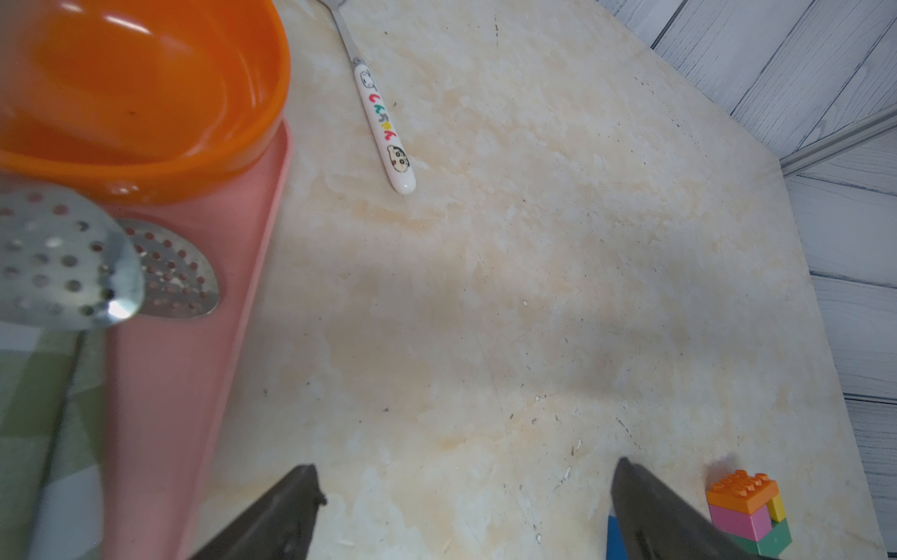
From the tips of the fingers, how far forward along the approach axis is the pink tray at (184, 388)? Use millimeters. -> about 37 millimeters
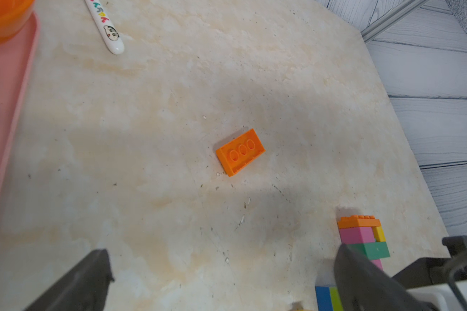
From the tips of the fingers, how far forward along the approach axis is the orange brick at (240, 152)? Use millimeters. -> about 174 millimeters
